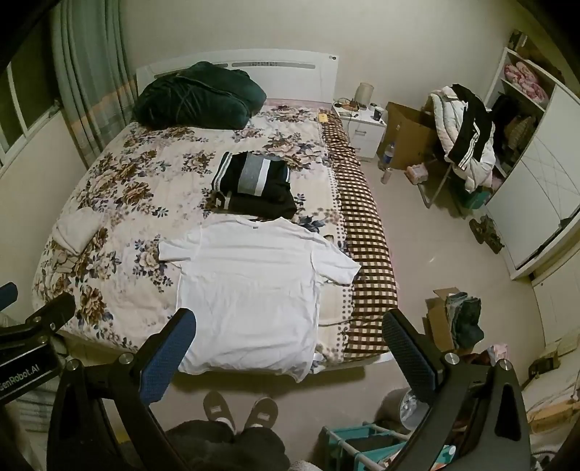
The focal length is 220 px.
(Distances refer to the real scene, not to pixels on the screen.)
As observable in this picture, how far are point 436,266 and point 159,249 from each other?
1.62 m

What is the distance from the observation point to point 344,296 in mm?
609

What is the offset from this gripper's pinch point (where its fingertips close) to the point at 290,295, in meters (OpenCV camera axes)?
(-0.001, 0.102, 0.478)

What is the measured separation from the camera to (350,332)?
1.861ft

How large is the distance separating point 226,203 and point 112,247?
0.49 m

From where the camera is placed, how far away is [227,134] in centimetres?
108.0

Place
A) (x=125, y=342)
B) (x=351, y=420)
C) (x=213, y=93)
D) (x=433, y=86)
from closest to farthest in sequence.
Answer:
1. (x=125, y=342)
2. (x=351, y=420)
3. (x=213, y=93)
4. (x=433, y=86)

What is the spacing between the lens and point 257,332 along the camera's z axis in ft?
1.81

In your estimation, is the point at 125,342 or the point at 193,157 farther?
the point at 193,157

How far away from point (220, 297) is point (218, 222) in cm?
28.5

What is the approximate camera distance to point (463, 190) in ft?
5.13

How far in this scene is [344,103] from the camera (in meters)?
1.49

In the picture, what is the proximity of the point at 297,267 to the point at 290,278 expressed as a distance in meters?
0.04

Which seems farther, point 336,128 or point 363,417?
point 336,128

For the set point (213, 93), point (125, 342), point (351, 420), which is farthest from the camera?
point (213, 93)

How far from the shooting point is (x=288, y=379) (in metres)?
0.85

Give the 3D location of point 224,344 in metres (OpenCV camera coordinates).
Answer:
(-0.176, 0.262, 0.532)

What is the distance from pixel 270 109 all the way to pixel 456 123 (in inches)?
54.26

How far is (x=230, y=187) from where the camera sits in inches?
27.65

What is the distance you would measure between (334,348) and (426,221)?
4.785 feet

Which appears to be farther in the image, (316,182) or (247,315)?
(316,182)

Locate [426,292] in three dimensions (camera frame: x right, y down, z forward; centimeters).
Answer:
(86.1, 29.8, 119.4)

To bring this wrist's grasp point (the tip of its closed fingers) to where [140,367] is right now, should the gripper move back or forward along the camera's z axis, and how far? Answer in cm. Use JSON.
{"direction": "back", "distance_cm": 6.3}

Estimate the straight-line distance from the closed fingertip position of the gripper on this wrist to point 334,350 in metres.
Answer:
0.50

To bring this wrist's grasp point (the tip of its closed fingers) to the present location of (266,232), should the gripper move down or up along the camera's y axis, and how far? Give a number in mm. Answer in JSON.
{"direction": "up", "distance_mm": 83}

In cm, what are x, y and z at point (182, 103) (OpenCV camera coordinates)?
(-61.6, -80.8, 96.2)

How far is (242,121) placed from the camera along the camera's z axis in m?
1.11
